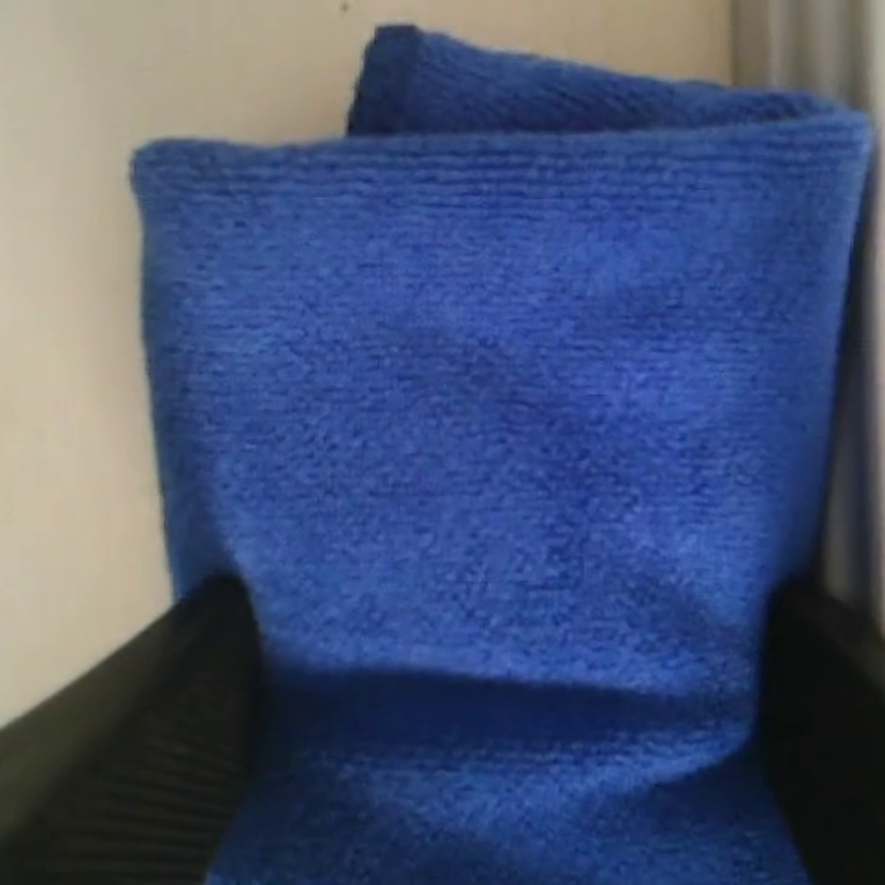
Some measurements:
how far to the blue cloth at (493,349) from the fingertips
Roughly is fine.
Approximately 4 centimetres.
